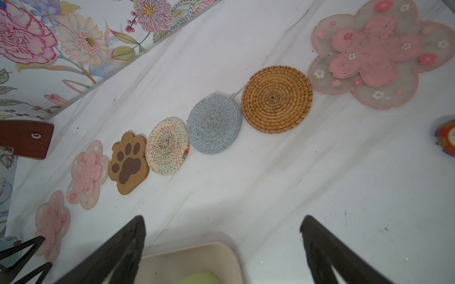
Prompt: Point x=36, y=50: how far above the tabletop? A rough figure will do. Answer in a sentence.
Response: Measured up from the tabletop, point x=36, y=50 is at 118 mm.

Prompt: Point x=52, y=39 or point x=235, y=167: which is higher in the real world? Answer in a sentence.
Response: The one that's higher is point x=52, y=39.

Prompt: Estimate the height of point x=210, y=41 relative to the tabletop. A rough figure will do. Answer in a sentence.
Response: Measured up from the tabletop, point x=210, y=41 is at 0 mm.

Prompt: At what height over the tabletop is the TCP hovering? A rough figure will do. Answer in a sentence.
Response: The tool tip's height over the tabletop is 157 mm.

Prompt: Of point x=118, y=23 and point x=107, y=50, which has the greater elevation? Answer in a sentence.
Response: The one that's higher is point x=118, y=23.

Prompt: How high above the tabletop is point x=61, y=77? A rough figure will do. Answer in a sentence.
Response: Relative to the tabletop, the height of point x=61, y=77 is 46 mm.

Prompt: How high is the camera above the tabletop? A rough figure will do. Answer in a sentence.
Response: The camera is 252 mm above the tabletop.

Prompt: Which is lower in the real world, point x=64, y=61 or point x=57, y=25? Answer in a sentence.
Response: The one that's lower is point x=64, y=61.

